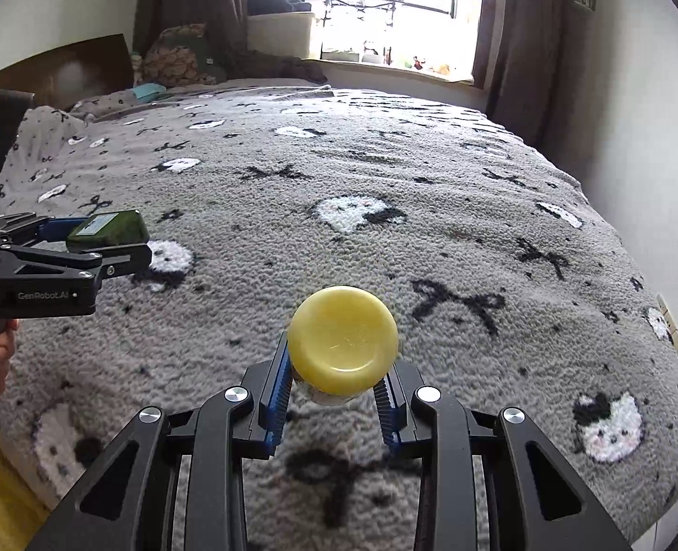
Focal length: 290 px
far object pixel (228,314) vs pixel (340,135) = pixel (340,135)
depth to pixel (491,188) (cm) = 38.2
pixel (154,174) vs pixel (340,52) farther = pixel (340,52)
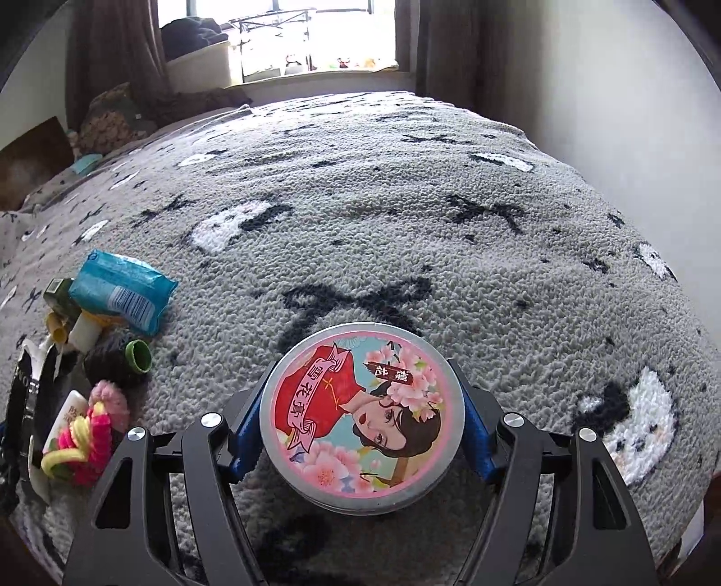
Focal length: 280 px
far object pixel (451,240) vs pixel (141,213) = pixel (141,213)
depth to pixel (536,280) (cm) = 15.6
